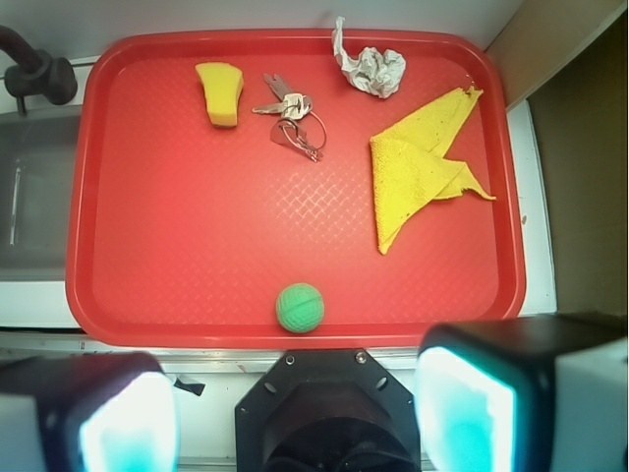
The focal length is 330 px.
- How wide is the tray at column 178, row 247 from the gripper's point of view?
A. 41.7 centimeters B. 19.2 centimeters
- A
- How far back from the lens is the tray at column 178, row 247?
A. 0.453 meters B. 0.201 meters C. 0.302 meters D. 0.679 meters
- C
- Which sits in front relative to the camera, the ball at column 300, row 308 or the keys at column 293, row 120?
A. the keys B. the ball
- B
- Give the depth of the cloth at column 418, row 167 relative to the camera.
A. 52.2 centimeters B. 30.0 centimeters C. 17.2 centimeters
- B
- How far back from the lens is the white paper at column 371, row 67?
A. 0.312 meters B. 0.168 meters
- A
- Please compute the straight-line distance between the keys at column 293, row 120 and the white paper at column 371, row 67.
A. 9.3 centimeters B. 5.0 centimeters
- A
